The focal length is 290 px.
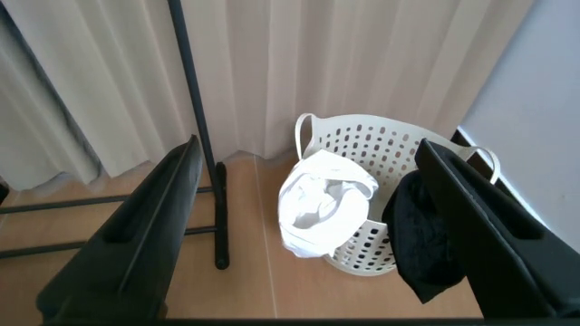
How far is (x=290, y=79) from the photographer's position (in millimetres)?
942

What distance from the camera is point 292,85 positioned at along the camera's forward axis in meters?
0.963

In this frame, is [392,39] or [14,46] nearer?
[14,46]

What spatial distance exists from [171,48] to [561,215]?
121.9cm

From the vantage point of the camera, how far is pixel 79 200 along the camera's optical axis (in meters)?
0.997

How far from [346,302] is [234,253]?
1.171ft

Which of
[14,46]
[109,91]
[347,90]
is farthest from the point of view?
[347,90]

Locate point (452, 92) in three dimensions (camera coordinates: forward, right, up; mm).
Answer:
(1092, 601, 266)

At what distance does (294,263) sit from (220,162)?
0.469m

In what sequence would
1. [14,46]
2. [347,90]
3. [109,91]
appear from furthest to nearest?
[347,90]
[109,91]
[14,46]

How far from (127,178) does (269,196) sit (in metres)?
0.529

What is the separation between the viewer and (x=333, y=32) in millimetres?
812

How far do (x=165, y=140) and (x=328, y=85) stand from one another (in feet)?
1.876

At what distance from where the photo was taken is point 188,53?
0.587m

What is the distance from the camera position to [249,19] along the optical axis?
2.570 ft

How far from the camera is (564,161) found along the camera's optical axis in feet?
2.761

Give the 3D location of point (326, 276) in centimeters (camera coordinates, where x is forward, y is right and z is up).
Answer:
(86.8, 10.7, -32.9)

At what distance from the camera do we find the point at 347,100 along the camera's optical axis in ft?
3.430

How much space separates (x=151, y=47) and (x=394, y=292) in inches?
38.38

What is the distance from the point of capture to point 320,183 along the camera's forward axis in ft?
2.150

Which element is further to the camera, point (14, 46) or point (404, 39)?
point (404, 39)

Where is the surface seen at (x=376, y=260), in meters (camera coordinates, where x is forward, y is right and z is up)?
(0.750, 0.218, -0.243)

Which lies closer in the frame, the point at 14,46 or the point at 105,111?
the point at 14,46
